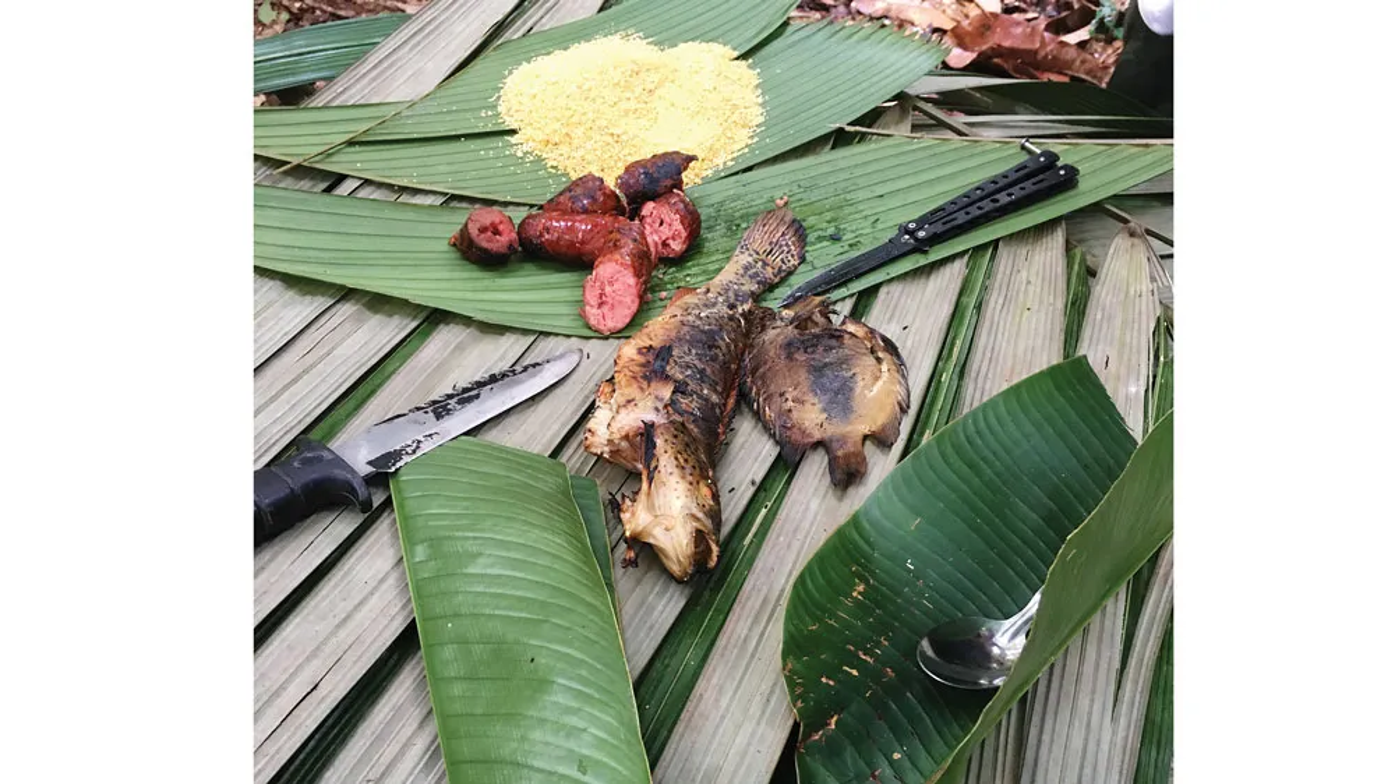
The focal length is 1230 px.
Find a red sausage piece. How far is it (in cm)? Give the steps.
Position in the image: (567, 235)
Edges: (519, 237), (629, 223)
Size in the image = sqrt((629 - 519)^2 + (237 - 223)^2) = 111 px
True size: about 7.7 cm
Depth = focal length * true size / size in the image = 1230 * 7.7 / 111 = 85.3 cm
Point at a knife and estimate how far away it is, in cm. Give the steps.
Position in the image: (387, 447)
Edges: (253, 516), (579, 352)
Size in the image = sqrt((579 - 253)^2 + (516 - 352)^2) = 365 px
True size: about 20.7 cm
Depth = focal length * true size / size in the image = 1230 * 20.7 / 365 = 69.8 cm
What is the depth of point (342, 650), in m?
0.635
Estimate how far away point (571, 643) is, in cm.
60.1
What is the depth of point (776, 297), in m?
0.844
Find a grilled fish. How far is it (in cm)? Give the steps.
Position in the image: (687, 398)
Edges: (631, 560), (762, 214)
Size in the image = sqrt((762 - 631)^2 + (560 - 214)^2) = 370 px
True size: about 22.3 cm
Depth = focal length * true size / size in the image = 1230 * 22.3 / 370 = 74.1 cm
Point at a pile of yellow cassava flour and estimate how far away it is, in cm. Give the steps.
Position in the image: (634, 105)
Edges: (500, 108), (759, 102)
Size in the image = sqrt((759 - 500)^2 + (108 - 102)^2) = 259 px
True size: about 21.0 cm
Depth = focal length * true size / size in the image = 1230 * 21.0 / 259 = 99.7 cm
